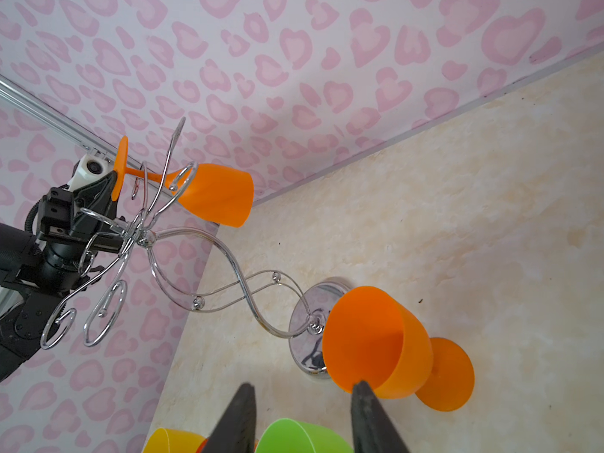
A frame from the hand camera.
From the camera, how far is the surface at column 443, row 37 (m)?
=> ~0.440 m
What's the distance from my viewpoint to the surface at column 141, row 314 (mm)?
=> ~838 mm
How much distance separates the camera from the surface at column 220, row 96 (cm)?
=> ~61.7 cm
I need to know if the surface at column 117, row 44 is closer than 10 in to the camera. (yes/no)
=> No
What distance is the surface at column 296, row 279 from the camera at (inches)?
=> ~23.1 in
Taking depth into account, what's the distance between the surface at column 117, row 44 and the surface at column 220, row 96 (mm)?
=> ~209 mm
